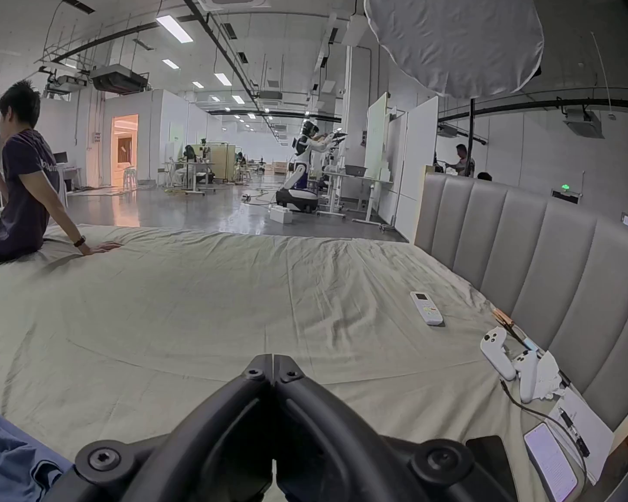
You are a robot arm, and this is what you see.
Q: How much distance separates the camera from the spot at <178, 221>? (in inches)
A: The depth is 120.1 in.
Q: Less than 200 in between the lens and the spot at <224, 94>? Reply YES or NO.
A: NO.
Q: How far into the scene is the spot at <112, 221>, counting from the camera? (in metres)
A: I'd estimate 2.752 m.
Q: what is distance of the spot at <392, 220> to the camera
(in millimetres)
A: Estimated at 3679 mm.
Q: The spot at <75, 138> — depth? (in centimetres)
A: Estimated at 428.6 cm.
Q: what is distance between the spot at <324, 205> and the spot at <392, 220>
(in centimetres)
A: Best guess: 152.0 cm.
